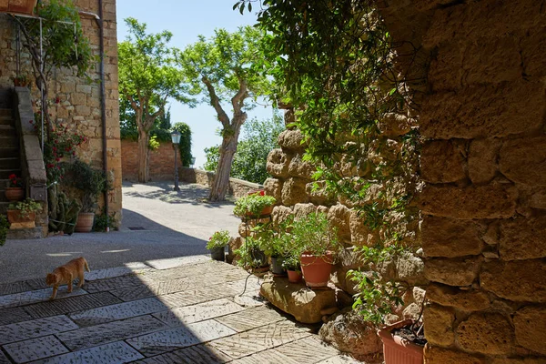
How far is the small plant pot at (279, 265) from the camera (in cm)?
412.9
